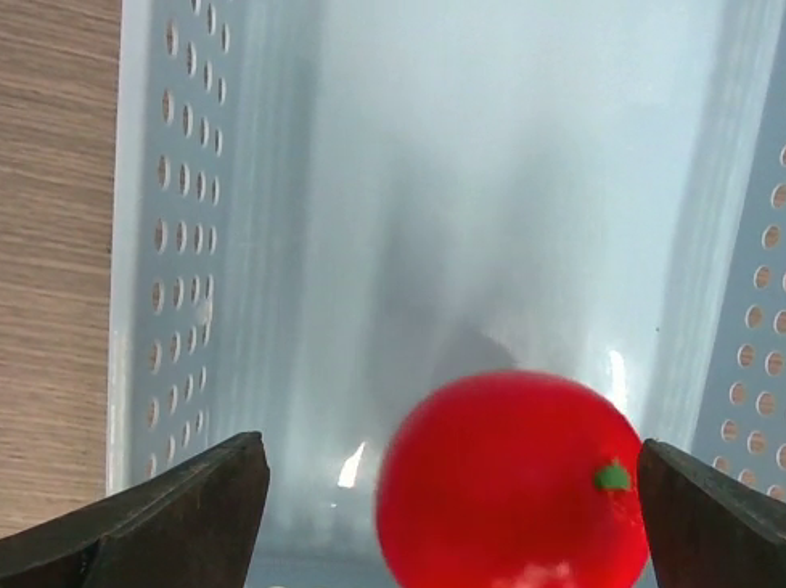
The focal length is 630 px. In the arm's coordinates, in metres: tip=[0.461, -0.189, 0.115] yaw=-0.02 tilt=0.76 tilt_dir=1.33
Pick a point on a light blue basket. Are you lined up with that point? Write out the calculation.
Light blue basket: pixel (187, 232)
Where the gripper would land if lowered vertically: (436, 432)
Offset right in the picture: about -0.065 m
Offset up in the picture: about 0.053 m
Picture right, in the arm's axes = (cos(yaw), sin(yaw)) = (cos(-0.02), sin(-0.02)) = (1.000, -0.020)
Picture up, in the arm's axes = (-sin(yaw), cos(yaw)) = (0.020, 1.000)
Move = offset right * picture right + offset up * picture up = -0.065 * (1.000, -0.020) + 0.053 * (0.020, 1.000) = (-0.064, 0.054) m
Goal = tip + move = (0.461, -0.189) + (-0.064, 0.054) = (0.397, -0.135) m
Length of the move = sqrt((-0.064)^2 + 0.054^2) = 0.084 m
Lined up (within 0.02 m)? 0.084 >= 0.02, so no
